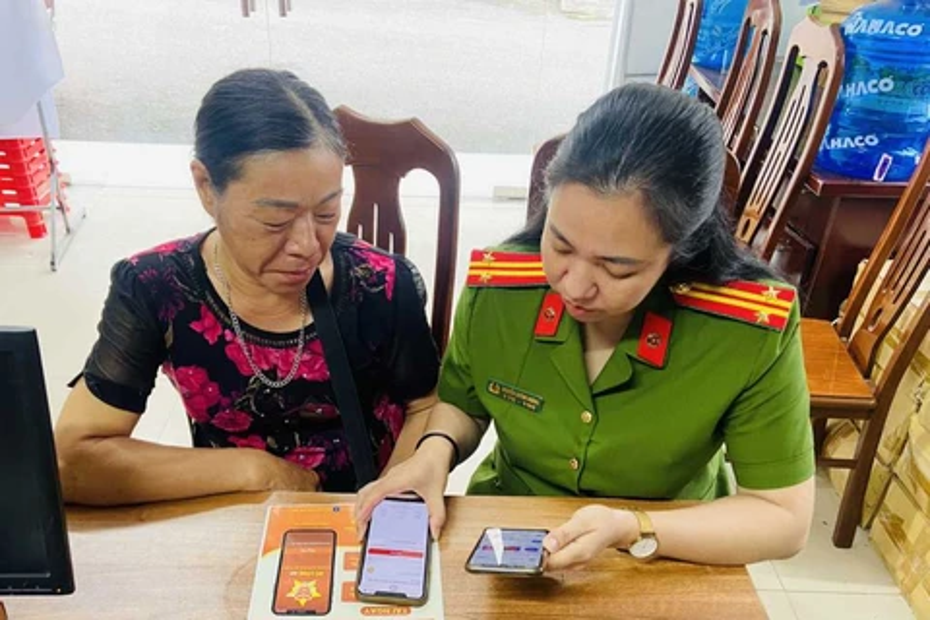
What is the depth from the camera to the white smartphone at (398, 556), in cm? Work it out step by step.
Edges: (402, 495), (393, 604)
Actual size across the line of sight ≈ 12.3 cm
Size in pixels = √((402 - 393)² + (604 - 495)²) = 109 px
Focal length ≈ 820 px
Distance from the camera = focal length · actual size / size in pixels = 820 · 12.3 / 109 = 92.5 cm
